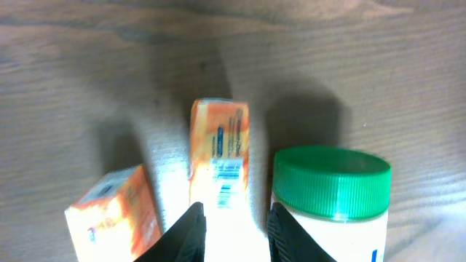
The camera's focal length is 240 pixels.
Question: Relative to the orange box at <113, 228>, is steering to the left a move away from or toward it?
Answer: Toward.

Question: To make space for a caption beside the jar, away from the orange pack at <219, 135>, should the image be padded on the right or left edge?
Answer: Right.

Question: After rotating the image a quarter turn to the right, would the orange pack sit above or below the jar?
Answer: Above.

